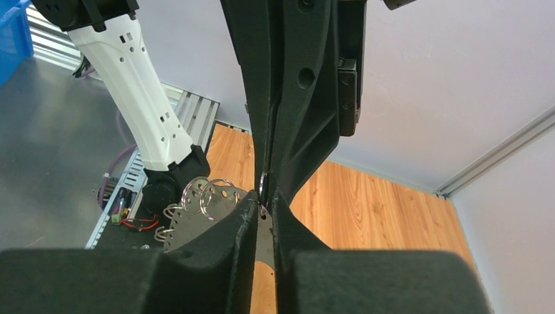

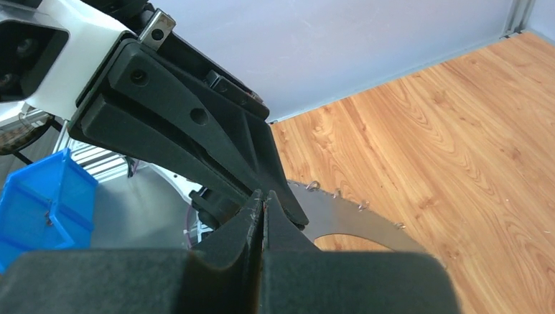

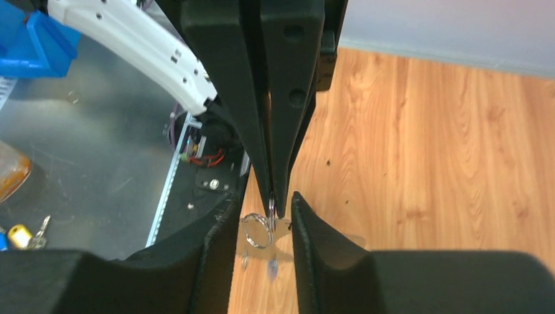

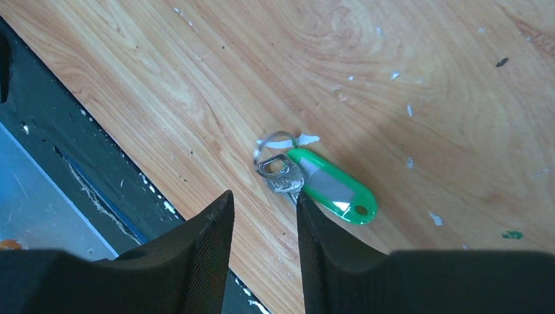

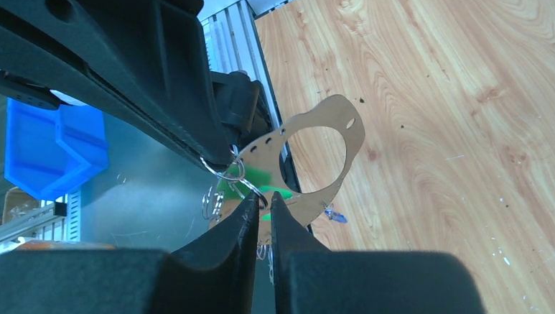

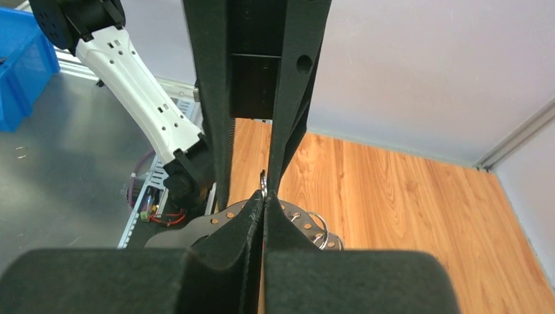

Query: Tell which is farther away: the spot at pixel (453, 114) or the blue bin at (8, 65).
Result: the spot at pixel (453, 114)
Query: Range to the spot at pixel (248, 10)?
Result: ~15.1 centimeters
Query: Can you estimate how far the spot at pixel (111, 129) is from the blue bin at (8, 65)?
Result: ~18.4 centimeters
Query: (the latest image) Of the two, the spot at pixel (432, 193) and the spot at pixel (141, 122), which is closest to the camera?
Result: the spot at pixel (141, 122)
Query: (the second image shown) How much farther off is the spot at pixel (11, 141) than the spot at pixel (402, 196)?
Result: ~69.1 centimeters
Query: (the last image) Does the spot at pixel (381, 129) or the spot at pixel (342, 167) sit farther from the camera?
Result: the spot at pixel (381, 129)
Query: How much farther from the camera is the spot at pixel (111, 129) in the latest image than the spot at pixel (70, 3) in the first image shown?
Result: 31.4 centimeters
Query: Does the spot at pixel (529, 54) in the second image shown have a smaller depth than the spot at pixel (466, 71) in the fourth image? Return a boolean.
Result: false
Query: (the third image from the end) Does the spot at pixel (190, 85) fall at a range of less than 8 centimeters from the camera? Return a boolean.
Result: false
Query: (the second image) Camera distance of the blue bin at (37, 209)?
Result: ~72.5 centimeters
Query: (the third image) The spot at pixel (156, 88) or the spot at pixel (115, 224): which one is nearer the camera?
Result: the spot at pixel (115, 224)
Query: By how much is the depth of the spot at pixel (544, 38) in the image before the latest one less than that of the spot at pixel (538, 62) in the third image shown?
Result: 24.9 centimeters
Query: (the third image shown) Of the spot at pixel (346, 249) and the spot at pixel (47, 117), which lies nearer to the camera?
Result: the spot at pixel (346, 249)
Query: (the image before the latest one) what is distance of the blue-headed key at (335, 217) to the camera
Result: ~43.5 centimeters
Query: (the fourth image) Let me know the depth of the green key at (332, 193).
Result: ~14.0 centimeters
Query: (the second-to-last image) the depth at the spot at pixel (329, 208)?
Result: ~44.4 centimeters
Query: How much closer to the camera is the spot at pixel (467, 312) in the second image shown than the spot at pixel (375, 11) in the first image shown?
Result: 17.1 centimeters
